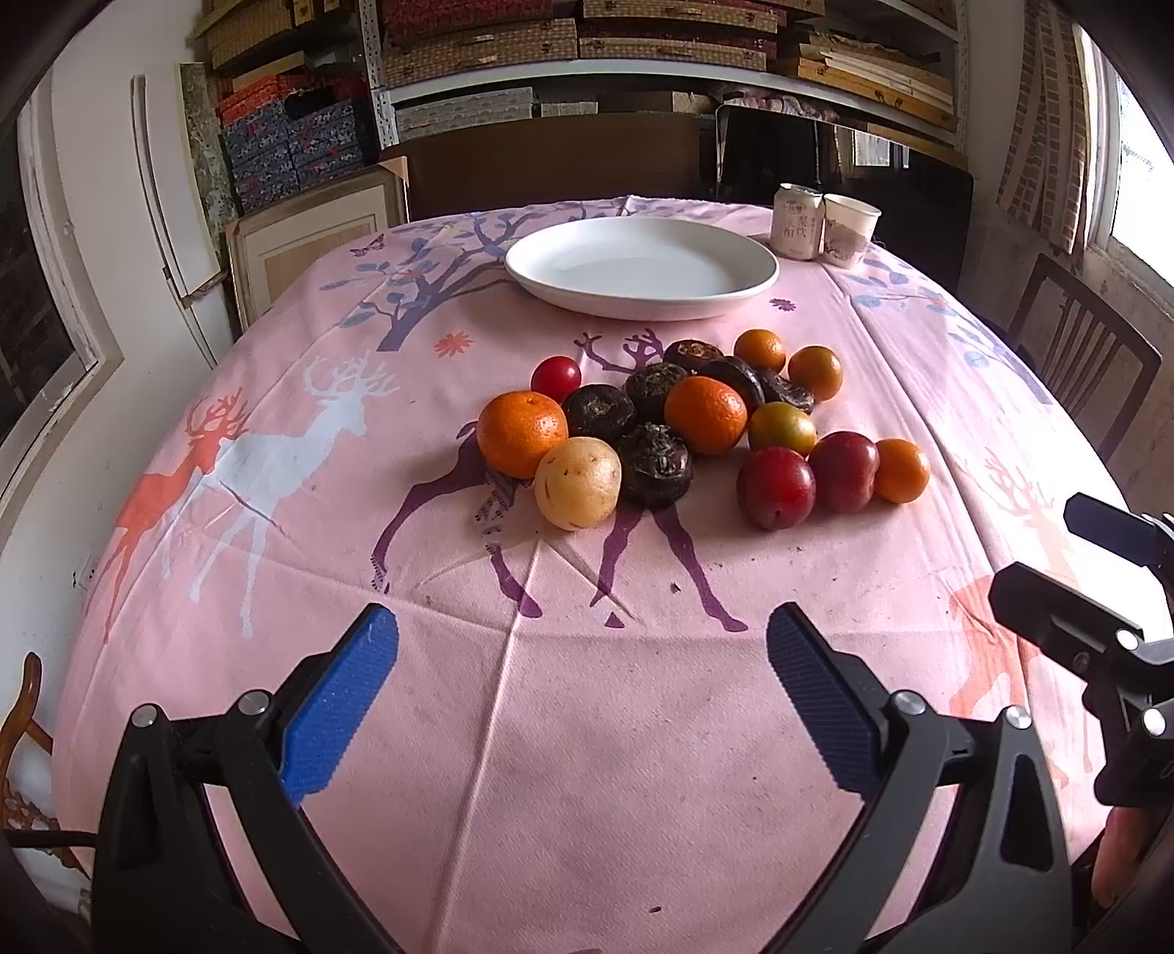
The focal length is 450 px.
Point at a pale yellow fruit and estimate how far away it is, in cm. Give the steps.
Position in the image: (577, 483)
Edge pixels: (577, 437), (577, 530)
Span in pixels = 530 − 437 = 93 px
Actual span ≈ 4.1 cm
Distance from the camera = focal length × actual span ÷ span in pixels = 450 × 4.1 ÷ 93 = 19.8 cm
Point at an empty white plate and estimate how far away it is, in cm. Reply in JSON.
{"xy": [640, 268], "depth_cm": 41.8}
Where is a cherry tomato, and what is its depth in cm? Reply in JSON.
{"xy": [556, 376], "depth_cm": 26.2}
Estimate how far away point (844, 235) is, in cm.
40.9
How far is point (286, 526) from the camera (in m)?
0.222
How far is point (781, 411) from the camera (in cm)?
21.7
